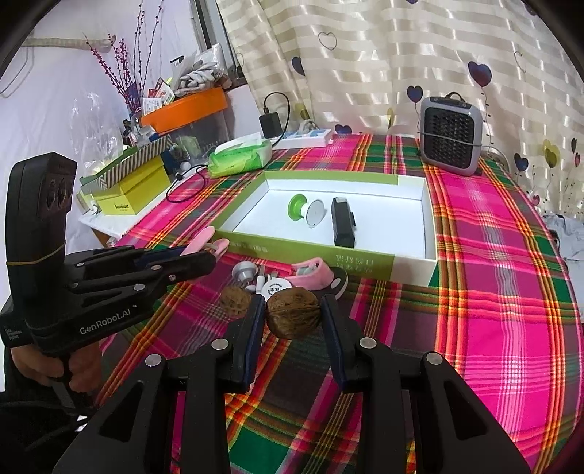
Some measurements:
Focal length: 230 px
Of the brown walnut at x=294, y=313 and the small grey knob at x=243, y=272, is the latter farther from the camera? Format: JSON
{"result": true}
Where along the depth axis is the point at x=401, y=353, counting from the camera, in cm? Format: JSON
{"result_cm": 14.2}
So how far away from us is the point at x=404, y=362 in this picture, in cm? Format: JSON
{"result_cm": 6.5}
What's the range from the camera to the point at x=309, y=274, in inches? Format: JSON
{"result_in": 7.1}
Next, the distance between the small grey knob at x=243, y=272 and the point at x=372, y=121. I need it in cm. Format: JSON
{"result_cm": 51.7}
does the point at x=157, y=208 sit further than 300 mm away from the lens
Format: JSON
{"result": true}
